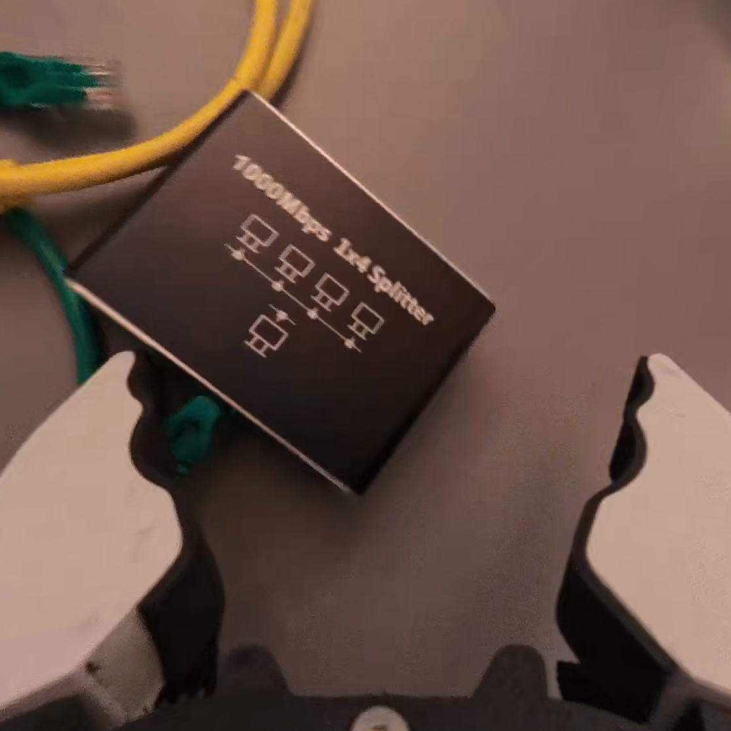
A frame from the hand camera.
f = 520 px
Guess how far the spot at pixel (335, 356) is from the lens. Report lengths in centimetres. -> 12.7 centimetres, roughly.
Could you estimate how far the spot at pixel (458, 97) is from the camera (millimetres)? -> 171 millimetres from the camera.
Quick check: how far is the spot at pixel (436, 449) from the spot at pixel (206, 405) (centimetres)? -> Just about 6.8 centimetres.
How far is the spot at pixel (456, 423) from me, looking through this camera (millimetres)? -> The spot at pixel (456, 423) sits about 161 millimetres away.
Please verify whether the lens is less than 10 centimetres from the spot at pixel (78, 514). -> yes
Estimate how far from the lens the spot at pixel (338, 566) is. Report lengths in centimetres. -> Close to 14.9 centimetres.
